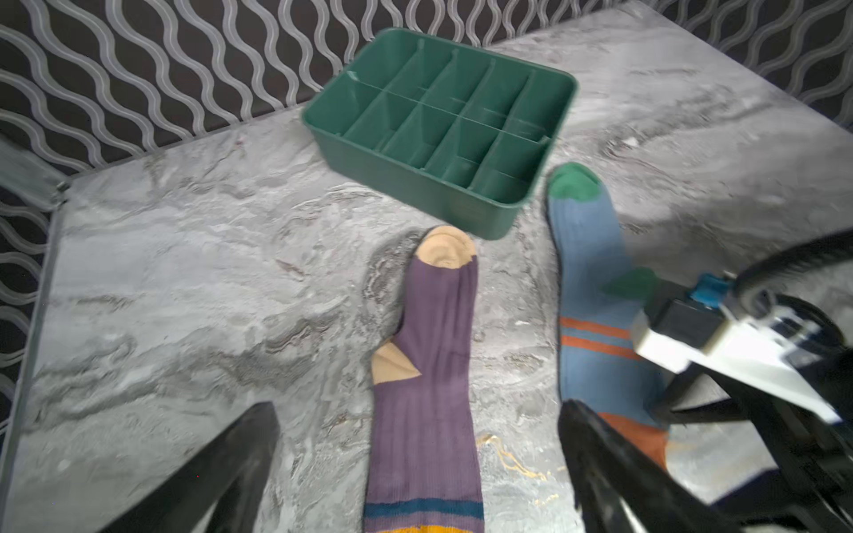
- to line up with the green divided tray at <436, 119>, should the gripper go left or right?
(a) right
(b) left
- a
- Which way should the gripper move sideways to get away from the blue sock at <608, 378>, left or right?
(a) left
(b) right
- a
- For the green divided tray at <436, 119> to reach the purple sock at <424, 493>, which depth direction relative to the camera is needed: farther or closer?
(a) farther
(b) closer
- b
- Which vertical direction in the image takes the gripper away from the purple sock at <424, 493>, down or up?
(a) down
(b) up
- b
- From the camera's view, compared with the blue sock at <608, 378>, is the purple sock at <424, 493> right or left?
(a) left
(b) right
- a
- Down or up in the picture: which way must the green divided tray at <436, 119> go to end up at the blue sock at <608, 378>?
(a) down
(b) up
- a
